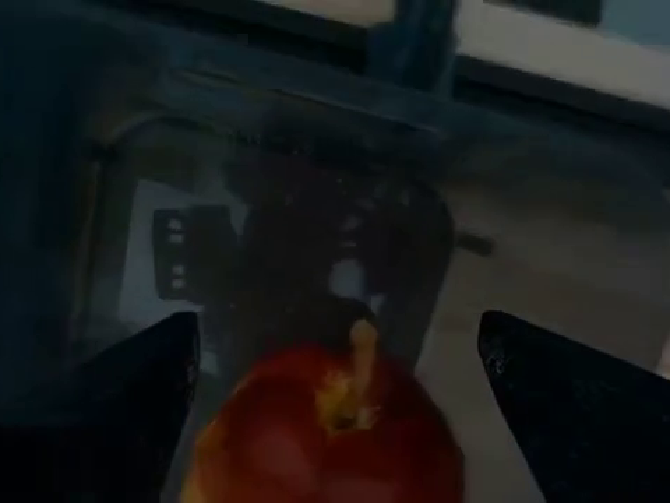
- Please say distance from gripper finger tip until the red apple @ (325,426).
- 23 mm
